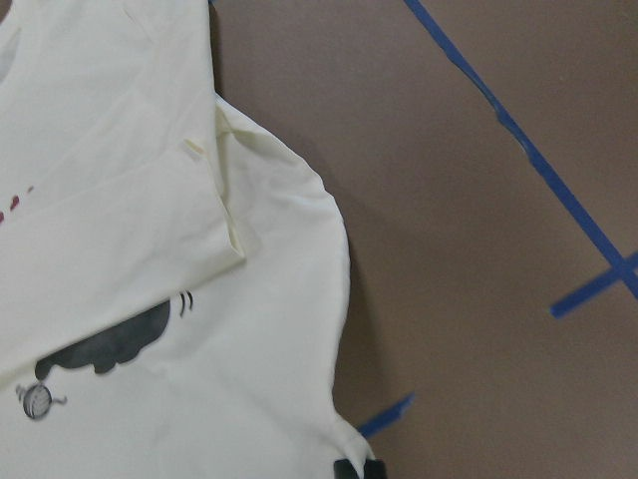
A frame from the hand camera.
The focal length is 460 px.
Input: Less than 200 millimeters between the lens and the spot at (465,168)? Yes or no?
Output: No
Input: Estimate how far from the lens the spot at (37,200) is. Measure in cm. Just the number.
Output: 42.9
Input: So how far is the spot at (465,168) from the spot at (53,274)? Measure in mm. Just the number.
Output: 359
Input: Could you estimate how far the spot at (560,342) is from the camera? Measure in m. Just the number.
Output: 0.332
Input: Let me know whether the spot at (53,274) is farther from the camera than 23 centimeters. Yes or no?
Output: Yes
